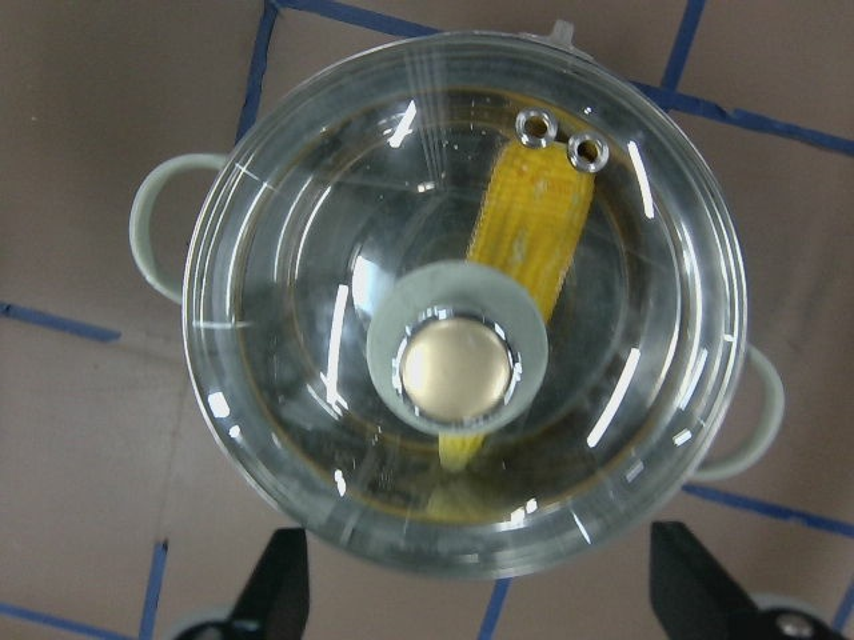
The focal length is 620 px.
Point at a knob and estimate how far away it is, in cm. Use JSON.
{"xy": [458, 370], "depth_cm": 20.7}
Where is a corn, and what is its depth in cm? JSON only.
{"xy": [537, 234], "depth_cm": 30.1}
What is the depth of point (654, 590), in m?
0.154
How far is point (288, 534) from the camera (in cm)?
14.2
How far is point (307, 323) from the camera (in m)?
0.342
